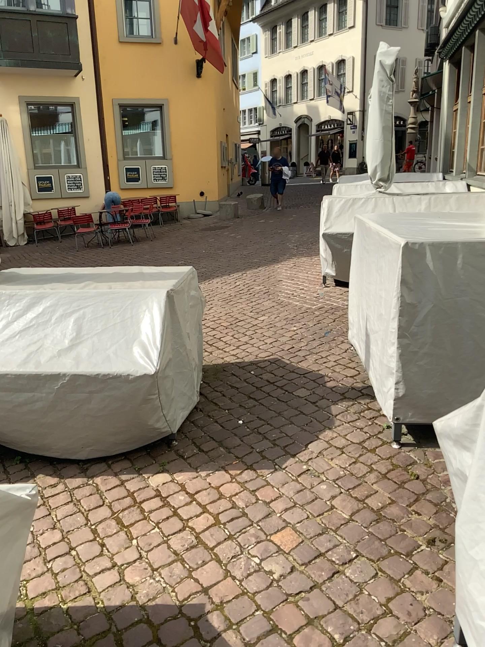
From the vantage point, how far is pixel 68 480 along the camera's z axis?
2.67 metres

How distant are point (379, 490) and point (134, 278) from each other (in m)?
1.65

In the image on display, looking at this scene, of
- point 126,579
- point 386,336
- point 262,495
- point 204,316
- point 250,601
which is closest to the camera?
point 250,601

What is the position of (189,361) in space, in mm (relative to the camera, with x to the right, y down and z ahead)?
(-301, 261, 3119)

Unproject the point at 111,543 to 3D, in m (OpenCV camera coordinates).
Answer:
(-0.53, 0.92, 2.19)

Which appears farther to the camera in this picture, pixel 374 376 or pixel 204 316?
pixel 204 316

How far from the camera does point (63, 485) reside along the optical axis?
8.66ft

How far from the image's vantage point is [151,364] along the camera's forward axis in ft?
8.45

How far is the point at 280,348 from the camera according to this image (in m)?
4.05

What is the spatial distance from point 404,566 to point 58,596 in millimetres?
1247

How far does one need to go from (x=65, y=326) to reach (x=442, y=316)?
6.06 ft

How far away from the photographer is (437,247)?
7.95ft

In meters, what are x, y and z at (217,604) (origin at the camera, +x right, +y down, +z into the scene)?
(-0.08, 0.97, 1.82)

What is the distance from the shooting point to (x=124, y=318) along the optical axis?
2734mm

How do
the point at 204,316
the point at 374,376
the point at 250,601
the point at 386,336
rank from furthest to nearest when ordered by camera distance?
1. the point at 204,316
2. the point at 374,376
3. the point at 386,336
4. the point at 250,601

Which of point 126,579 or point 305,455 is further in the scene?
point 305,455

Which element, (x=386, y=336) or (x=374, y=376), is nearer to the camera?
(x=386, y=336)

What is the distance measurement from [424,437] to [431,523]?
25.2 inches

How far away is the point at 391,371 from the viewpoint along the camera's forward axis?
2600 millimetres

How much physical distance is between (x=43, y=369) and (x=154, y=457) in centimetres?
73

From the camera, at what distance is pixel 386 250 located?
2.56m

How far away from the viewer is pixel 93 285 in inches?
113

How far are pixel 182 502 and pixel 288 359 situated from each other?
5.46ft
